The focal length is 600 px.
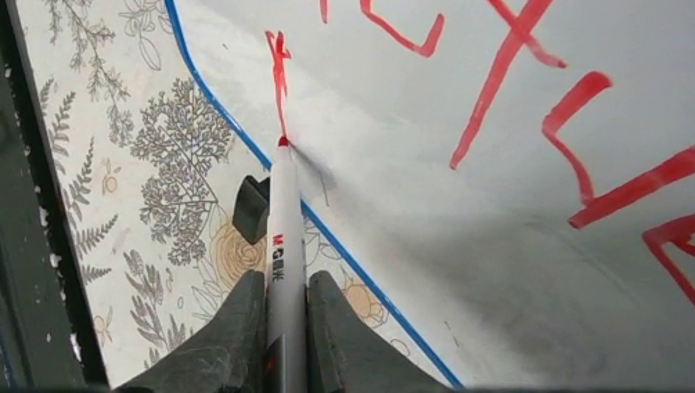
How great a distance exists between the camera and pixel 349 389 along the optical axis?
77 mm

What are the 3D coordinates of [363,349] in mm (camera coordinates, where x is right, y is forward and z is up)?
(2, 94, -24)

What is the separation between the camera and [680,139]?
0.234ft

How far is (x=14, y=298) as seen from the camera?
0.325 m

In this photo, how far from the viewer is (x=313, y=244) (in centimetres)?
24.3

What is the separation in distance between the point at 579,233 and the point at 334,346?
0.043m

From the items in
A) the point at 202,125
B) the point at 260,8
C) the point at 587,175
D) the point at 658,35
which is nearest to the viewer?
the point at 658,35

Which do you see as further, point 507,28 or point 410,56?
point 410,56

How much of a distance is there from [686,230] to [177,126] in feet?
0.765

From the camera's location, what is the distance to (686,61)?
65 mm

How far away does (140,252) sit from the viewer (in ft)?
0.936

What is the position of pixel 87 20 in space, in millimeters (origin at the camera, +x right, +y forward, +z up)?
(-135, 301, 92)

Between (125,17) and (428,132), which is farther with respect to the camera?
(125,17)

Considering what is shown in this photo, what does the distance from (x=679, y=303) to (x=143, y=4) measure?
0.268 metres

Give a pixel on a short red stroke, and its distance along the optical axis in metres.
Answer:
(277,67), 0.160 metres

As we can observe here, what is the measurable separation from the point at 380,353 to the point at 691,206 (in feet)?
0.151

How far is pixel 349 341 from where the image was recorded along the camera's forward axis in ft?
0.320

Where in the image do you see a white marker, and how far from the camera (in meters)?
[285, 274], 0.138 meters

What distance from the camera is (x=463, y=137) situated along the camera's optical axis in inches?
4.24

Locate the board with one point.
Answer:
(529, 233)
